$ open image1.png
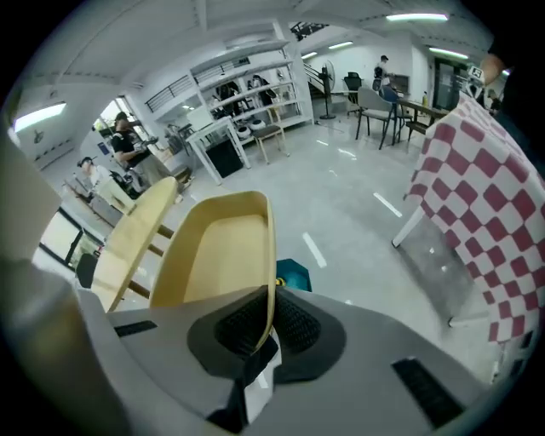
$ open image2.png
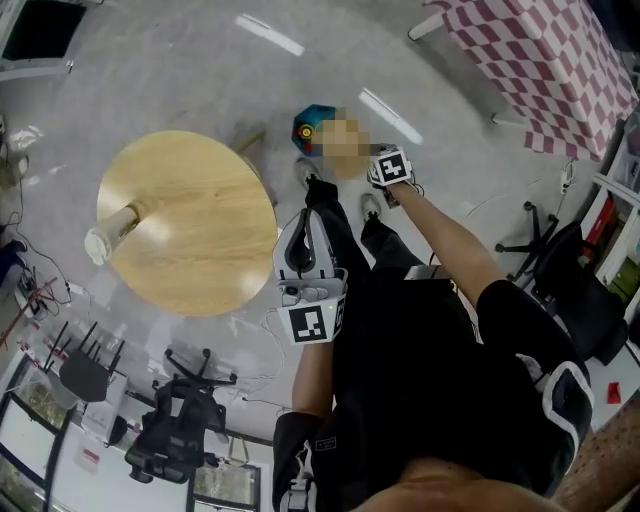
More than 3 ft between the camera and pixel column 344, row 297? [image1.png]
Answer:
no
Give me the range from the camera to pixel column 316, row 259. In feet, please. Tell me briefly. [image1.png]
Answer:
2.6 ft, roughly.
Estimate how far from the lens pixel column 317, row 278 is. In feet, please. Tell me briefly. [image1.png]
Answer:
Around 2.4 ft.
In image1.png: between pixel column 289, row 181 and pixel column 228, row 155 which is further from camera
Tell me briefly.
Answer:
Pixel column 228, row 155 is the more distant one.
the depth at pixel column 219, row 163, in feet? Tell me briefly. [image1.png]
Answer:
It's roughly 5.6 ft from the lens.
